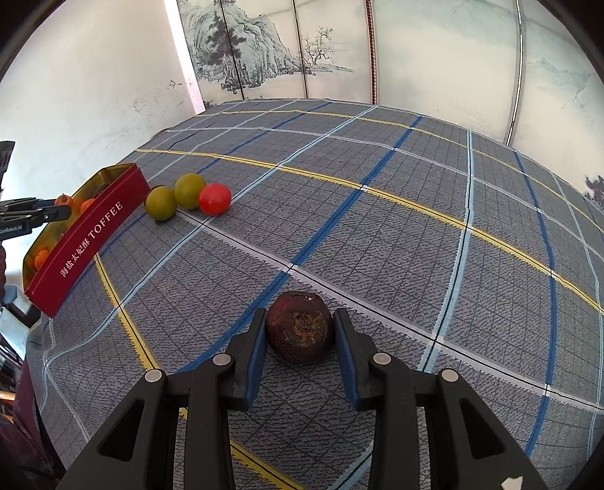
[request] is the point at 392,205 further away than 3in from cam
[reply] yep
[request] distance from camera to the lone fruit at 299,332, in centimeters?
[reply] Maybe 10.0cm.
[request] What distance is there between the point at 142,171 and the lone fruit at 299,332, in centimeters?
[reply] Roughly 43.0cm in a straight line.
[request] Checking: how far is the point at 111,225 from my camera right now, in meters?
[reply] 0.221m or so.
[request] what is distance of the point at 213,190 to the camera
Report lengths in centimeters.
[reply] Estimated at 19.3cm.
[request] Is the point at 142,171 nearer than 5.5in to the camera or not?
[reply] nope
